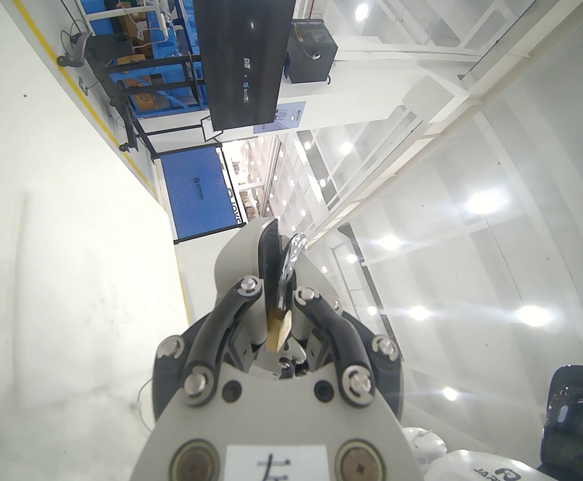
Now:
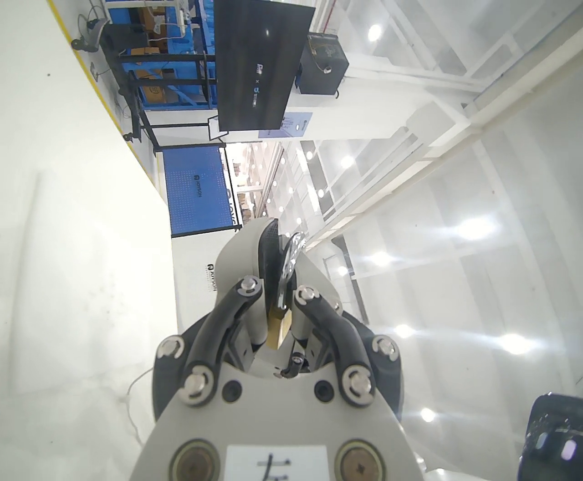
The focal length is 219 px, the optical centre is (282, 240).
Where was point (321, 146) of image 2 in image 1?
[318, 135]
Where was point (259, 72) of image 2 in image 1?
[247, 66]
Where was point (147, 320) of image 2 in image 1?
[154, 326]
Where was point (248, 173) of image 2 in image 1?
[247, 170]
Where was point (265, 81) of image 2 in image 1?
[254, 75]
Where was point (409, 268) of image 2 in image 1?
[419, 249]
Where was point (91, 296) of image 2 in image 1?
[92, 309]
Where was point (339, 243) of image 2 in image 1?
[345, 231]
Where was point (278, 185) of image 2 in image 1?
[279, 179]
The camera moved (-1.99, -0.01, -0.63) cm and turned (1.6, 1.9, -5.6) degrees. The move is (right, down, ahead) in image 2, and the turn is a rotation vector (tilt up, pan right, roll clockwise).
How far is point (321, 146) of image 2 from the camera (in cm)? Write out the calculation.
Same point in image 1: (318, 135)
Lens distortion: small
Corrected for the turn = (318, 135) rotated by (-1.6, -1.9, 5.6) degrees = (320, 147)
Disparity in x = 320 - 321 = -1 px, too small to triangulate
Depth by eye ~ 608.1 cm
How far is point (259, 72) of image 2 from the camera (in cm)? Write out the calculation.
Same point in image 1: (247, 66)
Lens distortion: too large to triangulate
Depth by eye ~ 174.3 cm
